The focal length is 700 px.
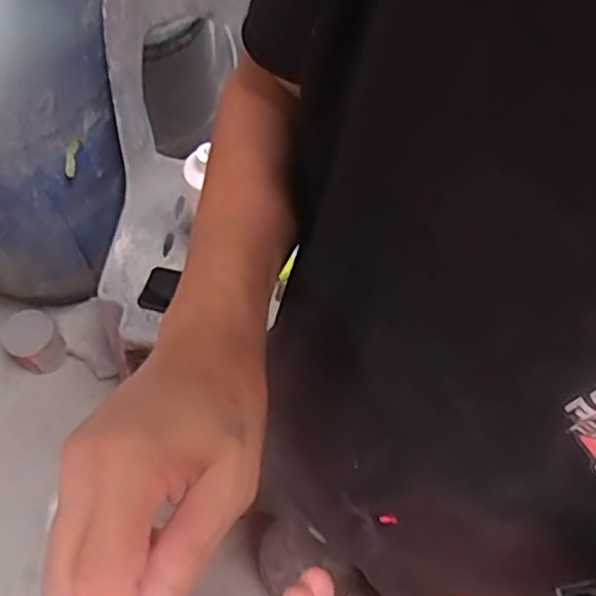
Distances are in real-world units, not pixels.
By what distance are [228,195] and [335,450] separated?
15.0 centimetres

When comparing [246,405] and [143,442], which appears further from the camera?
[246,405]

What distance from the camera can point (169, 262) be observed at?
3.786 feet

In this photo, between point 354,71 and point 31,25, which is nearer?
point 354,71

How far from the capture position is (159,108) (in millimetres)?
1531

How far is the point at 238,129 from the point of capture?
0.393m

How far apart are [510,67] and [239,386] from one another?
15.8cm

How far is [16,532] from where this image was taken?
1321mm

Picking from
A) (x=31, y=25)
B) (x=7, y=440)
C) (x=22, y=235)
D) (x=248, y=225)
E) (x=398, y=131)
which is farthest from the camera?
(x=7, y=440)

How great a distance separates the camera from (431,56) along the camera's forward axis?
25.5cm

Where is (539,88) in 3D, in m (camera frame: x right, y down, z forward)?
(0.080, -0.069, 0.229)

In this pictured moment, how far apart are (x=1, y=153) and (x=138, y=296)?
290 mm

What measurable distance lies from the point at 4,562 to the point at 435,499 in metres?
1.206

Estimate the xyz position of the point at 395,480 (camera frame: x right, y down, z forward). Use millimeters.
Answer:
(48, 90, 343)

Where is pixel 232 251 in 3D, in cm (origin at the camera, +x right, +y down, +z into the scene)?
(-3.2, -2.3, 34.3)

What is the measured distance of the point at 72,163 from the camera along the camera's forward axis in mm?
1102

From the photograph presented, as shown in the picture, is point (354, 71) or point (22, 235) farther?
point (22, 235)

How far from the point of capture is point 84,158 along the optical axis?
3.700 ft

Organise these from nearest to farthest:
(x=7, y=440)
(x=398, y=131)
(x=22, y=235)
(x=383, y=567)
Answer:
1. (x=398, y=131)
2. (x=383, y=567)
3. (x=22, y=235)
4. (x=7, y=440)

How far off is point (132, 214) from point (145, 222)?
27 mm

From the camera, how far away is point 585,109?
22.0 cm

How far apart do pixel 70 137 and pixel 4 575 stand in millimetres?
809

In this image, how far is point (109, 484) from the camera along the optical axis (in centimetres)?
24.6
